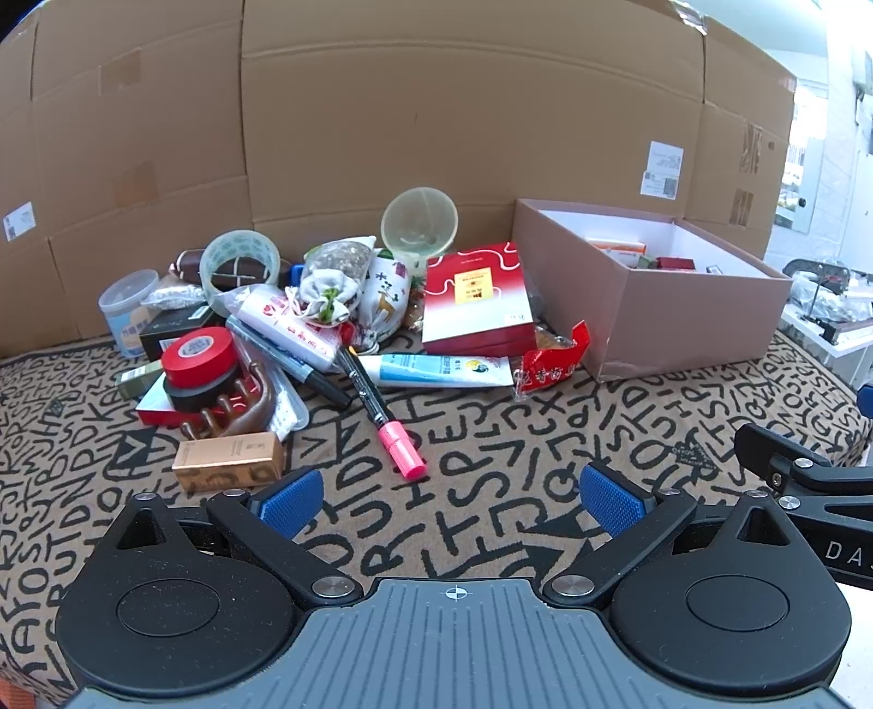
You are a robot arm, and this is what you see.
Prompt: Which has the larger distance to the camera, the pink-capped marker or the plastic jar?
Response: The plastic jar

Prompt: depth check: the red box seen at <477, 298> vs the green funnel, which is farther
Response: The green funnel

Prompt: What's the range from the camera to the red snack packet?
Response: 351 millimetres

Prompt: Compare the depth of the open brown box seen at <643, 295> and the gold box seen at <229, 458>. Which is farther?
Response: The open brown box

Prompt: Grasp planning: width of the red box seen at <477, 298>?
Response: 100 millimetres

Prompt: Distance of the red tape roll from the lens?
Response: 305 millimetres

